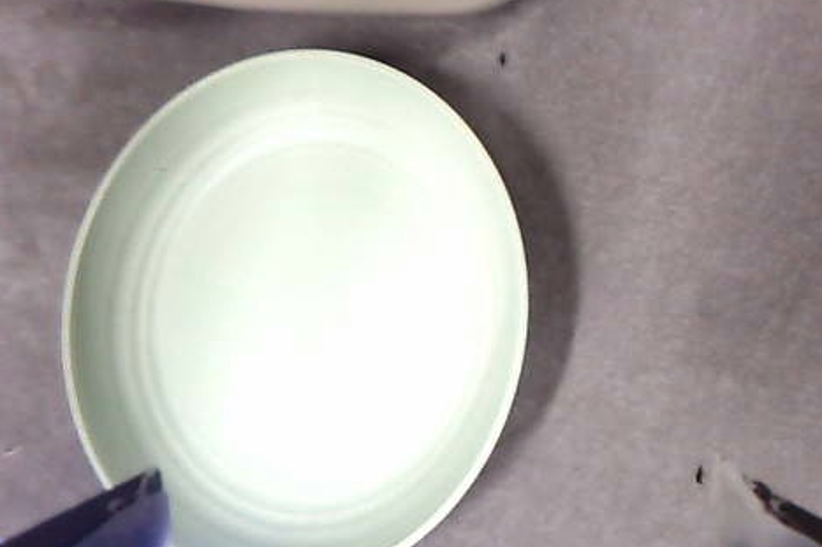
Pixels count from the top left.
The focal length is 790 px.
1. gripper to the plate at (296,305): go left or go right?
Left
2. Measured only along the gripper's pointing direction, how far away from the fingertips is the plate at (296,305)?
Roughly 0.181 metres
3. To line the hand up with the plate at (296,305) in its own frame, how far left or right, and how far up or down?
0.060 metres to the left; 0.028 metres down
